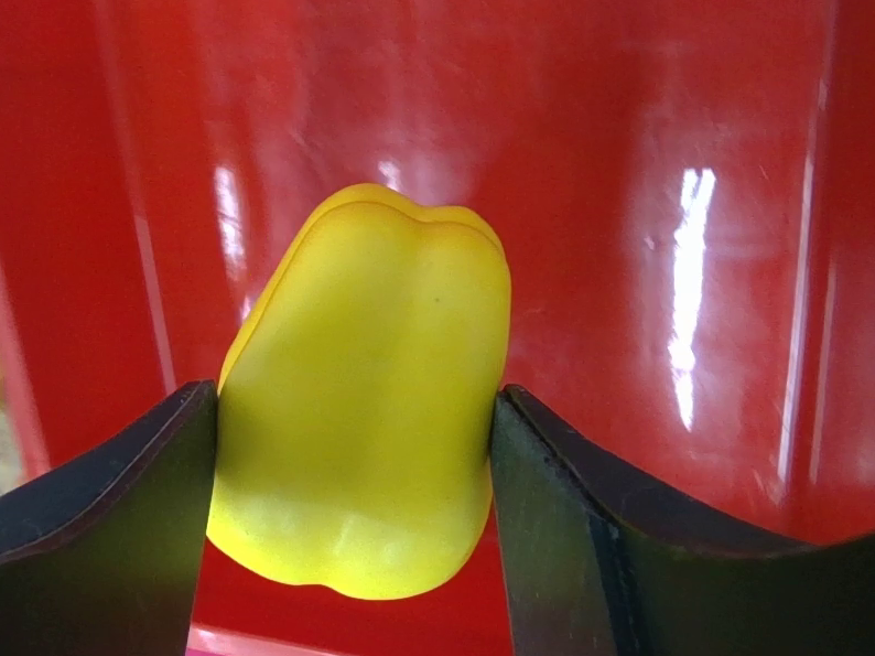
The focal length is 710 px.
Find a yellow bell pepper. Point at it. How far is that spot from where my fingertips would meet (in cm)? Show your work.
Where the fingertips would meet: pixel (344, 399), depth ≈ 14.9 cm
Yellow bell pepper: pixel (364, 394), depth ≈ 13.7 cm
Ahead = object depth - fingertip depth = 13.7 - 14.9 = -1.2 cm
Right of the fingertips ≈ 0.4 cm
Down from the fingertips ≈ -0.2 cm
Total distance = √(ahead² + right² + down²) = √((-1.2)² + 0.4² + (-0.2)²) = 1.3 cm
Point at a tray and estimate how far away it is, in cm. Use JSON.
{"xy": [50, 255], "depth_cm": 27.4}
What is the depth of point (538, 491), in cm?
10.1
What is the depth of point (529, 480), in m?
0.107
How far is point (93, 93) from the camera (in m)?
0.289
